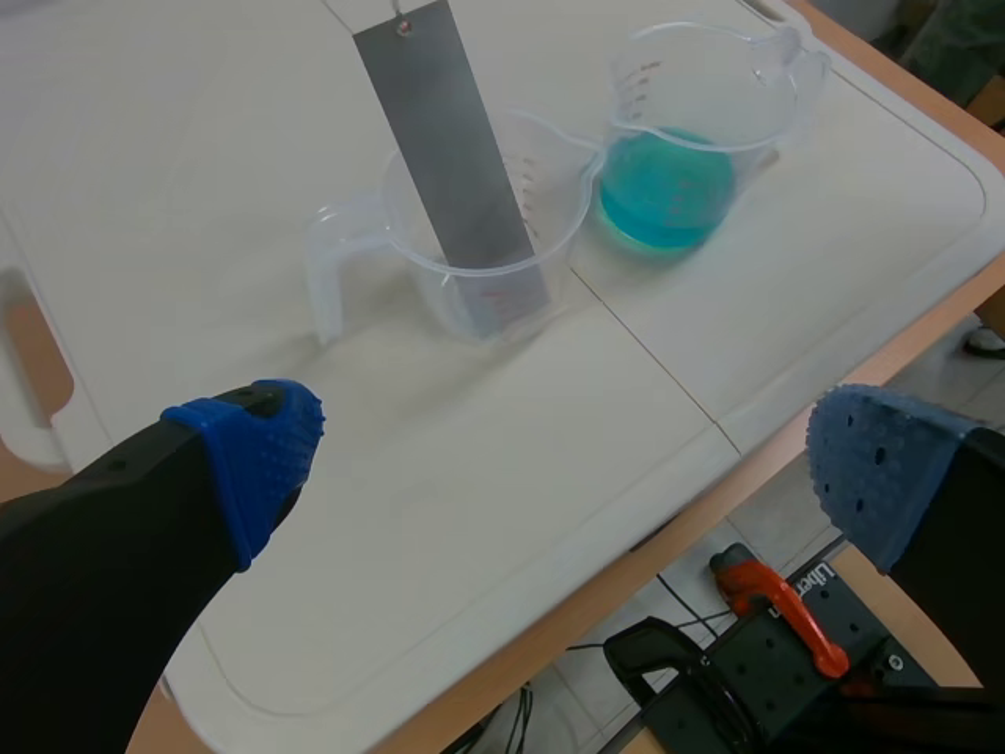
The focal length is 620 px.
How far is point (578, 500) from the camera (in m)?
0.298
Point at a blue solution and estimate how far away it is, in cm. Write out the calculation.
Position in the image: (668, 192)
Opposite edges: (602, 178), (723, 212)
Apparent size = √((723 - 602)² + (212 - 178)²) = 126 px
True size ≈ 6.9 cm
Depth = focal length × true size / apparent size = 620 × 6.9 / 126 = 34.0 cm
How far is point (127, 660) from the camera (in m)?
0.073
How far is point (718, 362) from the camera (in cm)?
33.0
